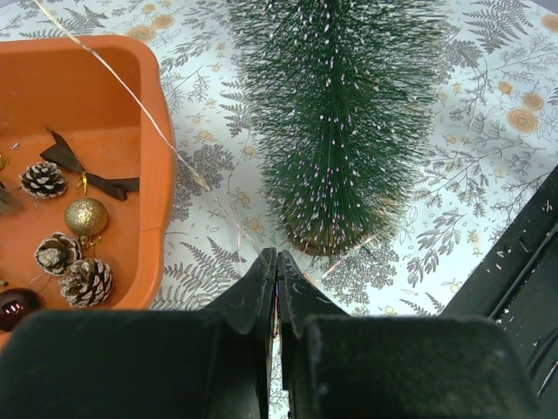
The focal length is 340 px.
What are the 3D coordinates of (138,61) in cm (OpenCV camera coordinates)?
(-13.3, -14.1, 31.5)

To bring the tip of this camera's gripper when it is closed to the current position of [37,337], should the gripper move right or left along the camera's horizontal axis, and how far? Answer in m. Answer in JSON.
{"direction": "left", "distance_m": 0.022}

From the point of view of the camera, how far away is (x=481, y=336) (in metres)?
0.033

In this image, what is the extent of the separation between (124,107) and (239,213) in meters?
0.175

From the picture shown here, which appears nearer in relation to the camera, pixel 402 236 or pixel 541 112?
pixel 402 236

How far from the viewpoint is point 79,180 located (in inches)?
14.46

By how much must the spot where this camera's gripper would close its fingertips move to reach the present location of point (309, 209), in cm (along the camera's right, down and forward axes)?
(2.2, -2.2, 8.5)

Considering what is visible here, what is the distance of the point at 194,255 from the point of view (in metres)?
0.348

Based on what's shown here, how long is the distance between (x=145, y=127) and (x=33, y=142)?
0.668 ft

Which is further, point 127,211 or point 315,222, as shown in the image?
point 127,211

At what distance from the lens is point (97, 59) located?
0.329 metres

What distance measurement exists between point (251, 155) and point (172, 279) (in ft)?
0.541

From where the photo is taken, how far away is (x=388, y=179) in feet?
0.734

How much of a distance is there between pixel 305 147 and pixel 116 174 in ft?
0.846

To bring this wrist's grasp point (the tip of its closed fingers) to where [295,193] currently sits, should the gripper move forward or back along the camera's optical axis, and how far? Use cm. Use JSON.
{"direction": "forward", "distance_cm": 8.8}

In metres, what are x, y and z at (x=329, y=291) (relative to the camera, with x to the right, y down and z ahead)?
(0.048, 0.078, 0.337)

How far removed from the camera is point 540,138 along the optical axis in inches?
16.75

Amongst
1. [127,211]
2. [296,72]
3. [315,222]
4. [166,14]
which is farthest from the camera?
[166,14]

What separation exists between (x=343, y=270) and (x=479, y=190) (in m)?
0.191

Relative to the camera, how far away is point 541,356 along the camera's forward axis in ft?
1.040

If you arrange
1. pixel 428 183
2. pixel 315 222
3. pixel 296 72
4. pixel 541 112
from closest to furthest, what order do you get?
pixel 296 72 < pixel 315 222 < pixel 428 183 < pixel 541 112

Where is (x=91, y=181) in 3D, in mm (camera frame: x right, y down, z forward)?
(-200, -34, 359)

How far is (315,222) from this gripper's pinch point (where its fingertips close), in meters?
0.094

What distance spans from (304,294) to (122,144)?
37.0 cm

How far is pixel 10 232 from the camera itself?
342 mm

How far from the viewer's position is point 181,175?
386 millimetres

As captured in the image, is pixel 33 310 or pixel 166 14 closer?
pixel 33 310
